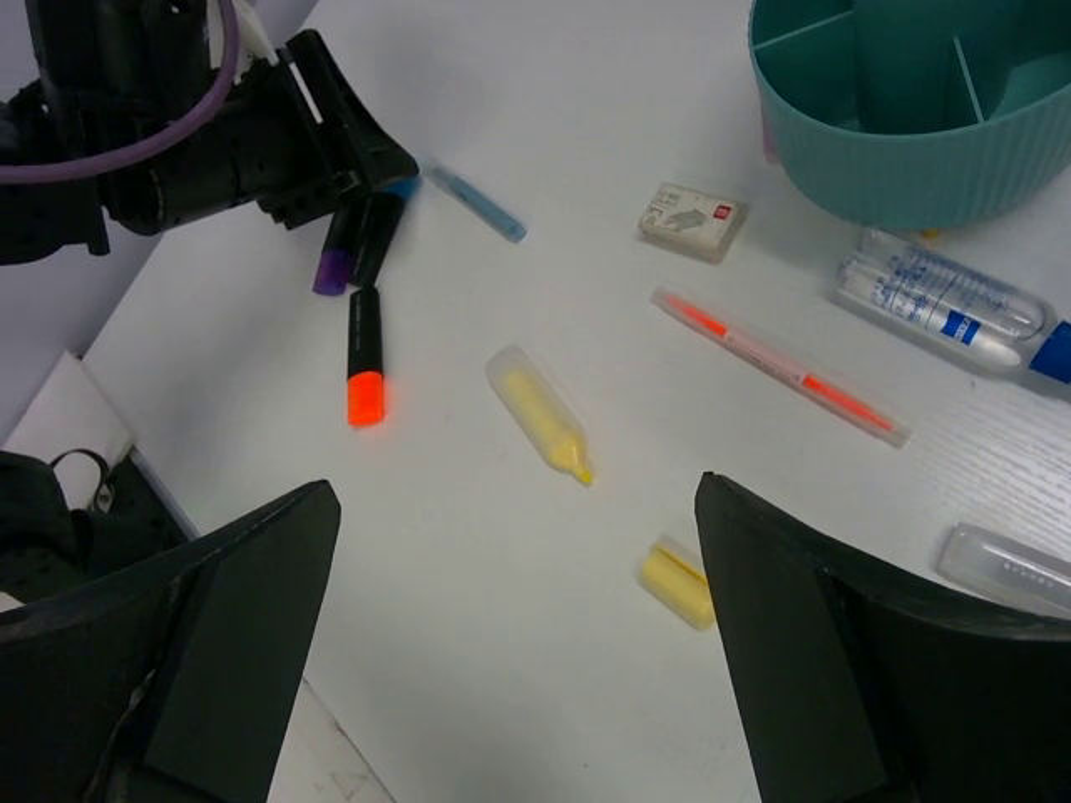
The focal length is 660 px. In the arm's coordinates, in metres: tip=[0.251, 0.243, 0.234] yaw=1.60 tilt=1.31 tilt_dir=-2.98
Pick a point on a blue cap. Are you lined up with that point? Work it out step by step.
Blue cap: pixel (1046, 358)
Going straight down, the gripper lands at: (725, 596)
Offset right in the picture ≈ 0.148 m
Offset up in the picture ≈ 0.082 m
Picture right, in the arm's axes = (cos(yaw), sin(yaw)) = (cos(1.60), sin(1.60)) = (-0.029, 1.000)
Picture up, in the arm's axes = (-sin(yaw), cos(yaw)) = (-1.000, -0.029)
Move = offset right × picture right + offset up × picture up = 0.148 × (-0.029, 1.000) + 0.082 × (-1.000, -0.029) = (-0.086, 0.146) m
Goal = tip + move = (0.251, 0.243) + (-0.086, 0.146) = (0.165, 0.389) m
Distance to move = √((-0.086)² + 0.146²) = 0.169 m
Lined up (within 0.02 m)? 0.169 ≥ 0.02, so no
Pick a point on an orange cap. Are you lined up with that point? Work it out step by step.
Orange cap: pixel (365, 385)
Going straight down, the gripper lands at: (725, 596)
Offset right in the picture ≈ -0.220 m
Offset up in the picture ≈ 0.151 m
Picture right, in the arm's axes = (cos(yaw), sin(yaw)) = (cos(1.60), sin(1.60)) = (-0.029, 1.000)
Picture up, in the arm's axes = (-sin(yaw), cos(yaw)) = (-1.000, -0.029)
Move = offset right × picture right + offset up × picture up = -0.220 × (-0.029, 1.000) + 0.151 × (-1.000, -0.029) = (-0.145, -0.224) m
Goal = tip + move = (0.251, 0.243) + (-0.145, -0.224) = (0.106, 0.019) m
Distance to move = √((-0.145)² + (-0.224)²) = 0.267 m
Lined up (within 0.02 m)? 0.267 ≥ 0.02, so no
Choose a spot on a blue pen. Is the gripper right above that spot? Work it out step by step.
Blue pen: pixel (459, 188)
Going straight down, the gripper lands at: (725, 596)
Offset right in the picture ≈ -0.150 m
Offset up in the picture ≈ 0.295 m
Picture right, in the arm's axes = (cos(yaw), sin(yaw)) = (cos(1.60), sin(1.60)) = (-0.029, 1.000)
Picture up, in the arm's axes = (-sin(yaw), cos(yaw)) = (-1.000, -0.029)
Move = offset right × picture right + offset up × picture up = -0.150 × (-0.029, 1.000) + 0.295 × (-1.000, -0.029) = (-0.291, -0.159) m
Goal = tip + move = (0.251, 0.243) + (-0.291, -0.159) = (-0.040, 0.084) m
Distance to move = √((-0.291)² + (-0.159)²) = 0.332 m
Lined up (within 0.02 m)? 0.332 ≥ 0.02, so no
